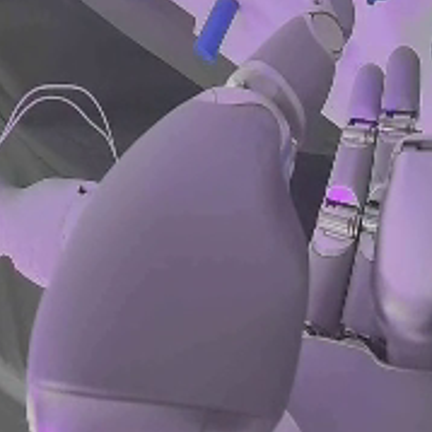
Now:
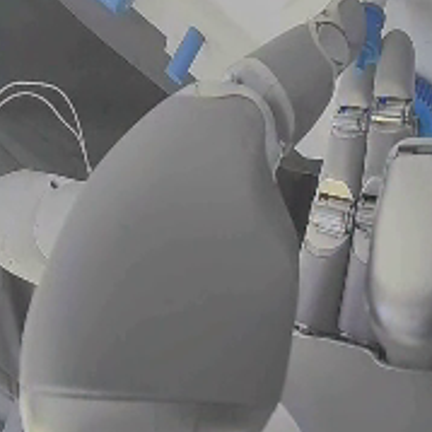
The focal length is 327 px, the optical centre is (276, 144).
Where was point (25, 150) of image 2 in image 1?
[59, 158]
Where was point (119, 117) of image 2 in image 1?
[153, 115]
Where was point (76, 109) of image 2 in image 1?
[103, 109]
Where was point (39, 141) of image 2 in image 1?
[73, 147]
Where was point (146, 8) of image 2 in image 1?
out of view
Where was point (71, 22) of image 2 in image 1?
[98, 25]
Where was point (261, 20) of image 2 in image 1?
out of view
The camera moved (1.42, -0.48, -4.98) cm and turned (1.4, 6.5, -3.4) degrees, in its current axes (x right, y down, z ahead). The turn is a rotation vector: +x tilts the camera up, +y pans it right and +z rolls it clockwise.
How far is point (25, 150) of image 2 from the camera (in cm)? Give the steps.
In image 1: (59, 158)
Lens distortion: too large to triangulate
Estimated depth ~ 105.4 cm
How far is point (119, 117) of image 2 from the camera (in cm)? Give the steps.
In image 1: (153, 115)
Lens distortion: too large to triangulate
Estimated depth ~ 110.7 cm
